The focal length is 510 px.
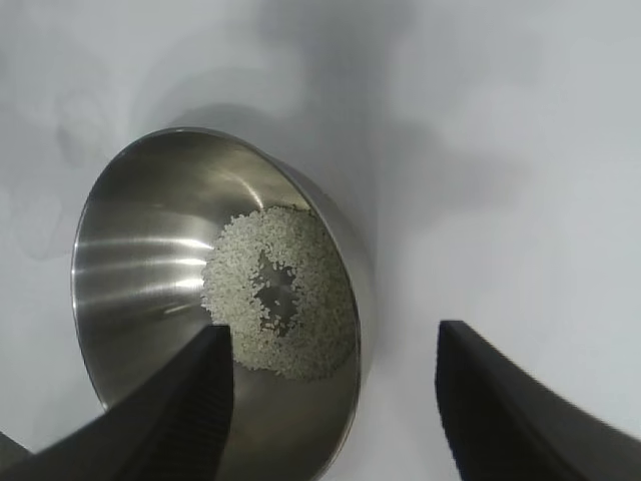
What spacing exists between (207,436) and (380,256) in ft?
0.38

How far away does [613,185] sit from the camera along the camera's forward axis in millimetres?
169

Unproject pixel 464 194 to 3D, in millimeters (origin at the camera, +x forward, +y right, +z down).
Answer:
(190, 52, -13)

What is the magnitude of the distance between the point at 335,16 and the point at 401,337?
0.13 m

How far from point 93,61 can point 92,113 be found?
26 millimetres

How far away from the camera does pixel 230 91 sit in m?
0.23

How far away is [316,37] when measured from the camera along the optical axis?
211mm

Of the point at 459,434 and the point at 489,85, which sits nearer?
the point at 459,434

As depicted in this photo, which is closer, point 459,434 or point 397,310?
point 459,434

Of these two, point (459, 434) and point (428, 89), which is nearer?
point (459, 434)

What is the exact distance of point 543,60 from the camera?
17.7 cm

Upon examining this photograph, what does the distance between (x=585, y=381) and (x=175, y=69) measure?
0.21m

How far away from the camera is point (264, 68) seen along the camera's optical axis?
0.22m

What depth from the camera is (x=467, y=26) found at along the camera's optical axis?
0.613 ft

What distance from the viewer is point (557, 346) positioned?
0.581 ft

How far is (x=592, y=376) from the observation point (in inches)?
6.79

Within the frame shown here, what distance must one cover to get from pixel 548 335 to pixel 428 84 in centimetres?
10.0

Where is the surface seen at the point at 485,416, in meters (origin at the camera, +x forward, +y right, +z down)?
(0.091, 0.028, 0.033)

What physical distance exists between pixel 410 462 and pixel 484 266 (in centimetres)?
8.2

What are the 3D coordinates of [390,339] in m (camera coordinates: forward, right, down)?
(0.203, 0.026, 0.044)

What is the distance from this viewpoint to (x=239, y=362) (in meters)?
0.21
